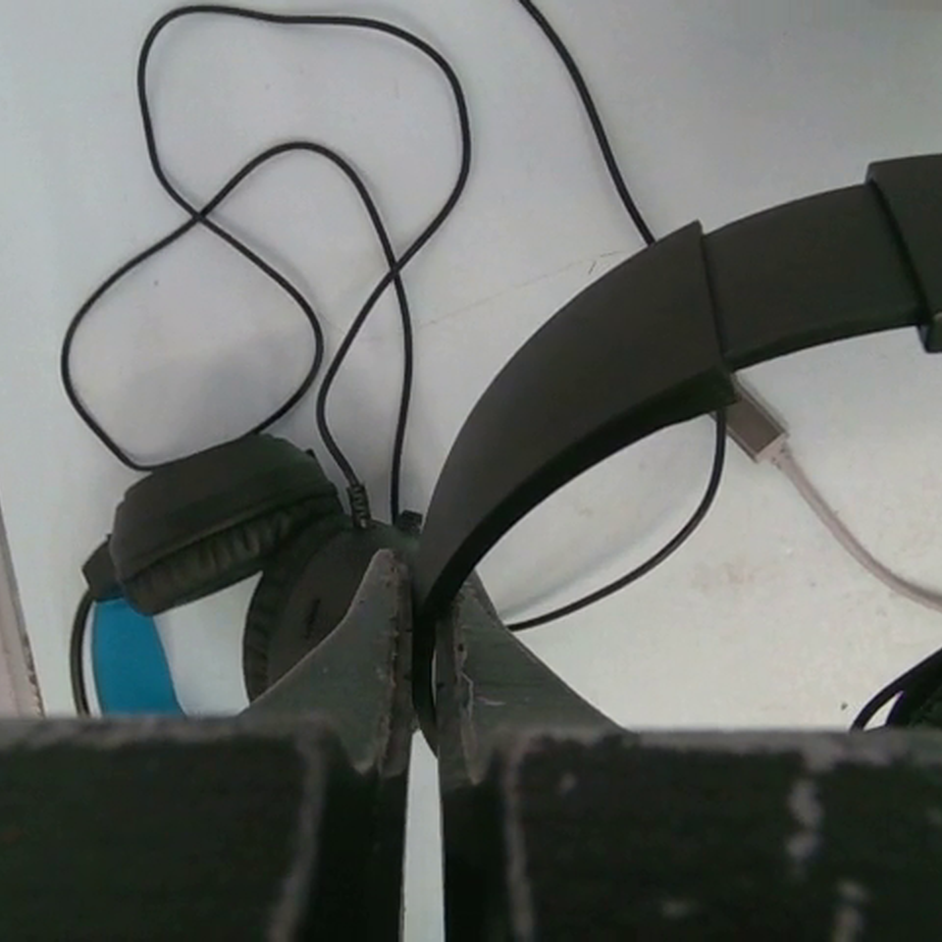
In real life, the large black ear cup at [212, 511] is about 9 cm long.
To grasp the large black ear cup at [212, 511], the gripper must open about 5 cm.
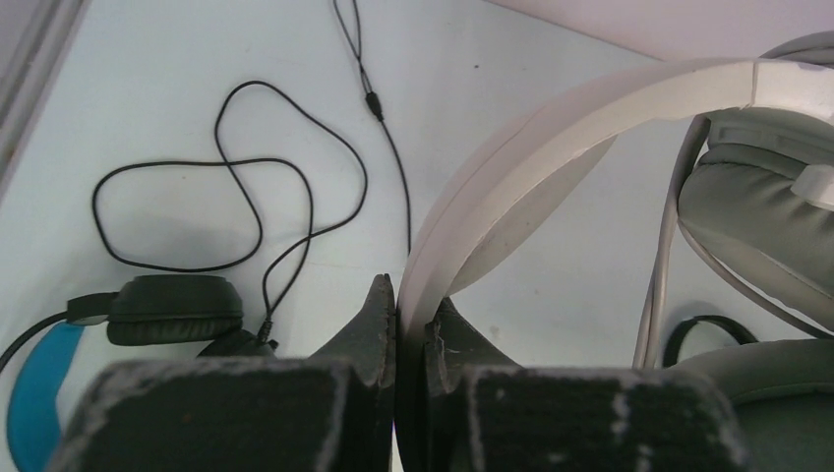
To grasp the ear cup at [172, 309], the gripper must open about 5 cm.
